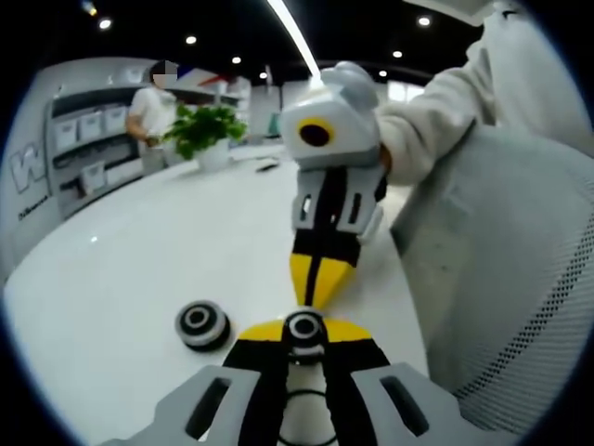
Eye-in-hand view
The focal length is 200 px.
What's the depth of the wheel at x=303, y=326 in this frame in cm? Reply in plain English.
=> Somewhere near 12 cm.
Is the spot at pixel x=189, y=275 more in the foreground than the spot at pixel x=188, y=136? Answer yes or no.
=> Yes
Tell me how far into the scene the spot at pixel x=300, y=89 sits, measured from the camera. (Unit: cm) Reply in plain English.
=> Roughly 412 cm from the viewpoint.
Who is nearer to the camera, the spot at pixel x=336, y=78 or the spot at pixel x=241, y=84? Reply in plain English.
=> The spot at pixel x=336, y=78 is in front.
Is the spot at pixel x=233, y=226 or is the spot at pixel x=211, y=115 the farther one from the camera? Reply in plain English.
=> It would be the spot at pixel x=211, y=115.
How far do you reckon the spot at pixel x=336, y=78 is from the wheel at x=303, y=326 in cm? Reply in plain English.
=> It's about 18 cm.
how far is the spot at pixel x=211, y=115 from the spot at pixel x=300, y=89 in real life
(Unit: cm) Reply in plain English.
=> Close to 466 cm.
